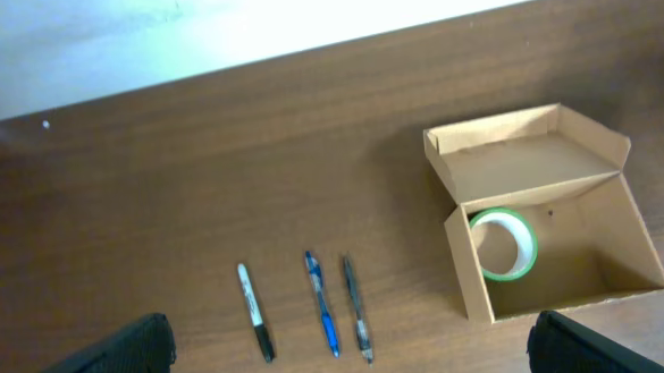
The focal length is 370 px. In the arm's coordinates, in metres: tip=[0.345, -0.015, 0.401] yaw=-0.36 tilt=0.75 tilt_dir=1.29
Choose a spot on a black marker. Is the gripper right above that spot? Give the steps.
Black marker: pixel (261, 332)
Where the gripper would land: (378, 317)
Error right in the picture ≈ -0.154 m
Error up in the picture ≈ -0.022 m
Picture right, in the arm's axes = (cos(yaw), sin(yaw)) = (cos(-0.36), sin(-0.36)) = (0.936, -0.352)
Picture up, in the arm's axes = (-sin(yaw), cos(yaw)) = (0.352, 0.936)
Move = error right × picture right + error up × picture up = -0.154 × (0.936, -0.352) + (-0.022) × (0.352, 0.936) = (-0.152, 0.034) m
Goal = tip + move = (0.345, -0.015) + (-0.152, 0.034) = (0.193, 0.019) m
Distance to move = √((-0.152)² + 0.034²) = 0.156 m
Lined up (within 0.02 m)? 0.156 ≥ 0.02, so no
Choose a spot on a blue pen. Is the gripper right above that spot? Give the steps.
Blue pen: pixel (312, 263)
Where the gripper would land: (378, 317)
Error right in the picture ≈ -0.089 m
Error up in the picture ≈ 0.070 m
Picture right, in the arm's axes = (cos(yaw), sin(yaw)) = (cos(-0.36), sin(-0.36)) = (0.936, -0.352)
Picture up, in the arm's axes = (-sin(yaw), cos(yaw)) = (0.352, 0.936)
Move = error right × picture right + error up × picture up = -0.089 × (0.936, -0.352) + 0.070 × (0.352, 0.936) = (-0.059, 0.097) m
Goal = tip + move = (0.345, -0.015) + (-0.059, 0.097) = (0.286, 0.082) m
Distance to move = √((-0.059)² + 0.097²) = 0.114 m
Lined up (within 0.02 m)? 0.114 ≥ 0.02, so no
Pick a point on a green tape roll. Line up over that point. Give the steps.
Green tape roll: pixel (501, 217)
Where the gripper would land: (378, 317)
Error right in the picture ≈ 0.160 m
Error up in the picture ≈ 0.126 m
Picture right, in the arm's axes = (cos(yaw), sin(yaw)) = (cos(-0.36), sin(-0.36)) = (0.936, -0.352)
Picture up, in the arm's axes = (-sin(yaw), cos(yaw)) = (0.352, 0.936)
Move = error right × picture right + error up × picture up = 0.160 × (0.936, -0.352) + 0.126 × (0.352, 0.936) = (0.194, 0.062) m
Goal = tip + move = (0.345, -0.015) + (0.194, 0.062) = (0.539, 0.047) m
Distance to move = √(0.194² + 0.062²) = 0.204 m
Lined up already (within 0.02 m)? 0.204 ≥ 0.02, so no
